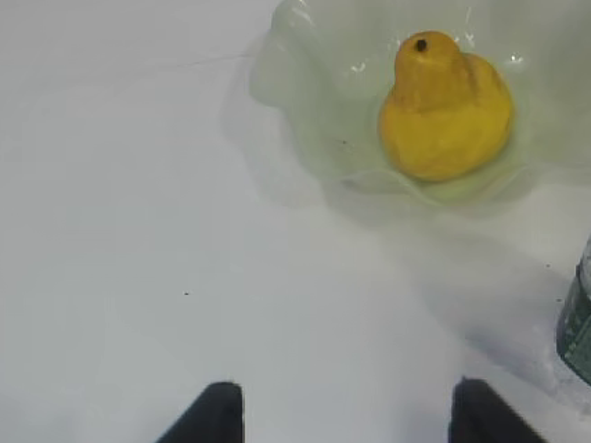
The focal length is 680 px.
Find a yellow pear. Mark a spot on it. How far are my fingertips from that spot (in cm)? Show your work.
Where the fingertips would meet: pixel (345, 430), depth ≈ 12.0 cm
Yellow pear: pixel (447, 110), depth ≈ 35.3 cm
Forward = object depth − fingertip depth = 35.3 − 12.0 = 23.3 cm
Right of the fingertips ≈ 5.7 cm
Down from the fingertips ≈ -10.5 cm
Straight-line distance = √(forward² + right² + down²) = √(23.3² + 5.7² + (-10.5)²) = 26.2 cm
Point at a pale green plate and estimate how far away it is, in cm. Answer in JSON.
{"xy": [570, 54], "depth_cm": 41.5}
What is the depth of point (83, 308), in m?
0.370
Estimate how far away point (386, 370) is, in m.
0.336
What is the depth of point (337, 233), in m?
0.386
